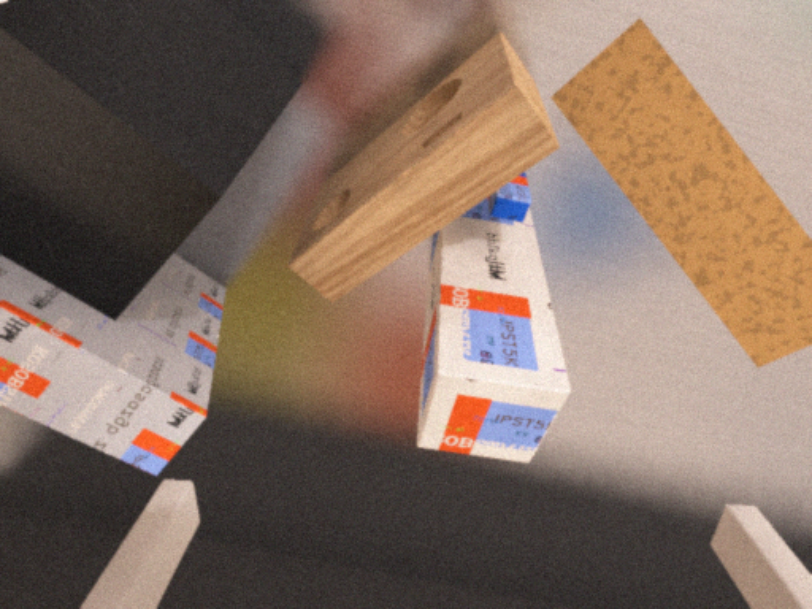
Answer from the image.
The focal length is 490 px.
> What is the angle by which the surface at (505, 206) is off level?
About 1°.
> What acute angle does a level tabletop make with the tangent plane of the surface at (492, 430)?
About 0°.
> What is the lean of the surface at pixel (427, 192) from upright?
About 90°.
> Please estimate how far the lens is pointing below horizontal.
About 49°.
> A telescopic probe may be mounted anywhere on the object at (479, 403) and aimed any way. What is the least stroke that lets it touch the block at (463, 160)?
About 16 mm.
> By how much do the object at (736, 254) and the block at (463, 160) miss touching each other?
About 11 mm.
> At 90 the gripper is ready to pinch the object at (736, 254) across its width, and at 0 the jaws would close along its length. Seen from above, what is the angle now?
About 41°.
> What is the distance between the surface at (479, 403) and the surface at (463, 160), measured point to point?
About 84 mm.
